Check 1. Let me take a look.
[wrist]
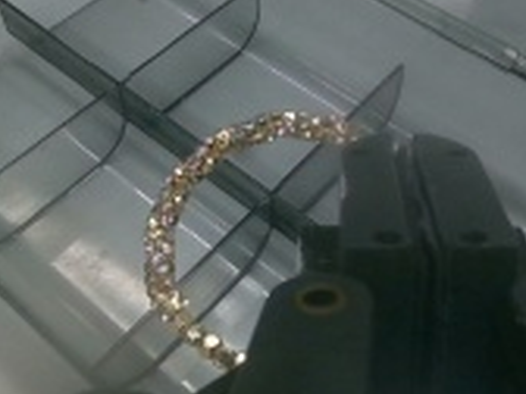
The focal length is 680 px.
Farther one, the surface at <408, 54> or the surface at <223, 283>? surface at <408, 54>
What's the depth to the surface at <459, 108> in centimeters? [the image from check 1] 21.7
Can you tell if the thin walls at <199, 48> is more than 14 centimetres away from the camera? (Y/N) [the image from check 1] Y
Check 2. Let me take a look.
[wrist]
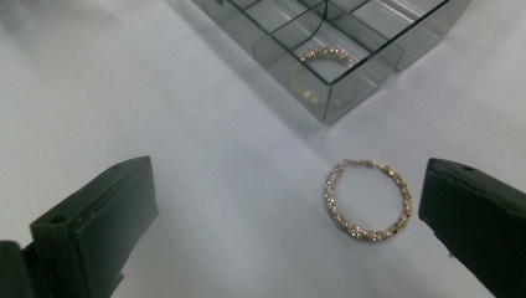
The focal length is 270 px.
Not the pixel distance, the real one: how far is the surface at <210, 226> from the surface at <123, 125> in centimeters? 9.1
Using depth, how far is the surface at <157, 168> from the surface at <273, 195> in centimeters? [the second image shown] 7.0
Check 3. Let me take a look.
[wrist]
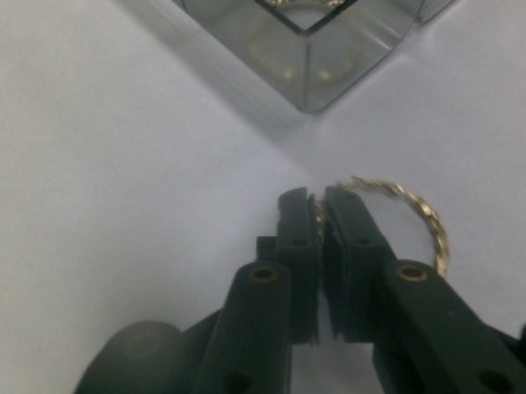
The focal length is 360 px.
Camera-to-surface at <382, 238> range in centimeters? 7.4
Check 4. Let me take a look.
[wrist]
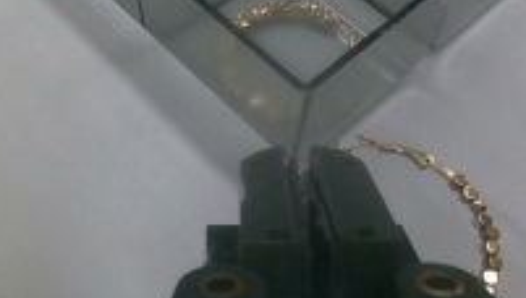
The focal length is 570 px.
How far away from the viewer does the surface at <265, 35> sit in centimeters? 18.2
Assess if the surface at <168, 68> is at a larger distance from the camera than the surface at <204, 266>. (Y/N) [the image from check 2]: Y
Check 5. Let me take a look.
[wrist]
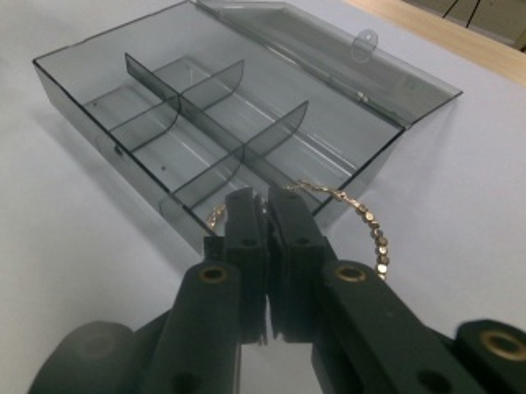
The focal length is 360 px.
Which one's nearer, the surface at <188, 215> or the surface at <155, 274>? surface at <188, 215>
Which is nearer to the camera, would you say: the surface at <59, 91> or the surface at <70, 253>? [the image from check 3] surface at <70, 253>
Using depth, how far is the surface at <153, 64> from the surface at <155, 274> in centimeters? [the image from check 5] 17.3
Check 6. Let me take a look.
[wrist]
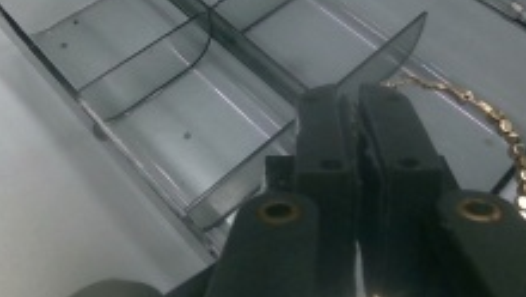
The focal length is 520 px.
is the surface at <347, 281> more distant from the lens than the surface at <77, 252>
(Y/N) N
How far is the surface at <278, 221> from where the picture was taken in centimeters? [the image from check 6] 7.0
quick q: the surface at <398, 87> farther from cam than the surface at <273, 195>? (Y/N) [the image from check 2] Y
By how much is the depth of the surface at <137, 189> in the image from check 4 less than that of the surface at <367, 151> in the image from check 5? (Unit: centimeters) 9.0
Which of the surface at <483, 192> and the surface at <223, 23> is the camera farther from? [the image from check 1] surface at <223, 23>
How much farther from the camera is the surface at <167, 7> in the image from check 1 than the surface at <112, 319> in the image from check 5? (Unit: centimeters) 9.0
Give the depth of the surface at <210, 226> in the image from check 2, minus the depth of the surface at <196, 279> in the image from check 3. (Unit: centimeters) 3.1
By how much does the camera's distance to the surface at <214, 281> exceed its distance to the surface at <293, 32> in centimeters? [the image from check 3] 2.5
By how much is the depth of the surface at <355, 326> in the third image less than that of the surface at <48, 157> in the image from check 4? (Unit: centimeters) 8.3
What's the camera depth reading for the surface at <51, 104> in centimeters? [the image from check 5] 21.8
